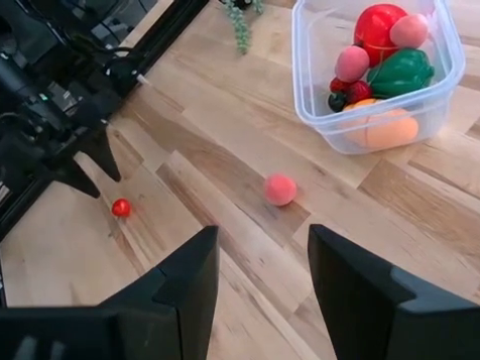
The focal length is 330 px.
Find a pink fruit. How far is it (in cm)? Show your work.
Location: (353, 64)
Opposite edges: (344, 80), (360, 47)
Apparent size = √((360 − 344)² + (80 − 47)²) = 37 px
Physical size ≈ 3.4 cm
Depth = focal length × physical size / apparent size = 330 × 3.4 / 37 = 30.3 cm
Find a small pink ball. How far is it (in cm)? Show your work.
Location: (281, 188)
Opposite edges: (264, 183), (293, 197)
Apparent size = √((293 − 264)² + (197 − 183)²) = 32 px
Physical size ≈ 3.2 cm
Depth = focal length × physical size / apparent size = 330 × 3.2 / 32 = 33.0 cm
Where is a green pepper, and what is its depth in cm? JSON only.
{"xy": [402, 75], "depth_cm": 28.7}
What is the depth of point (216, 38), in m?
0.56
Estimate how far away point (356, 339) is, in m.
0.07
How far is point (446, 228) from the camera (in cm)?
25.7
